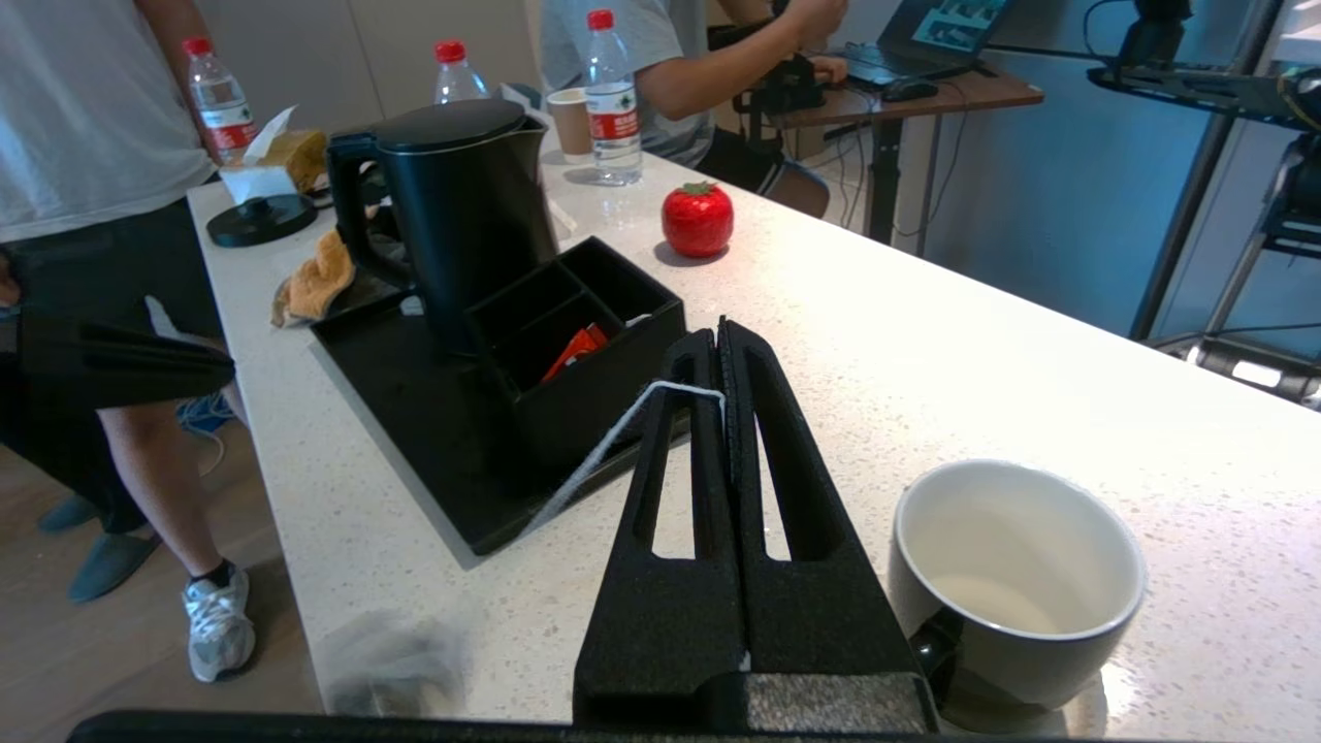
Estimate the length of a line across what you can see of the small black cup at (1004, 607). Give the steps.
Actual span ≈ 9.8 cm
Endpoints: (979, 695), (1043, 472)
Apparent span = sqrt((1043 - 979)^2 + (695 - 472)^2) = 232 px
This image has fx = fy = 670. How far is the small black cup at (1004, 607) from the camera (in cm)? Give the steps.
Distance = focal length * actual span / apparent span = 670 * 9.8 / 232 = 28.3 cm
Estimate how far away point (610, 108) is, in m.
0.872
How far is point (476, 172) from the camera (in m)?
0.504
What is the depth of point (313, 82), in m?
2.038
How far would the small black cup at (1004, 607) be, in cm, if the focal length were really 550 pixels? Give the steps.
Distance = focal length * actual span / apparent span = 550 * 9.8 / 232 = 23.2 cm
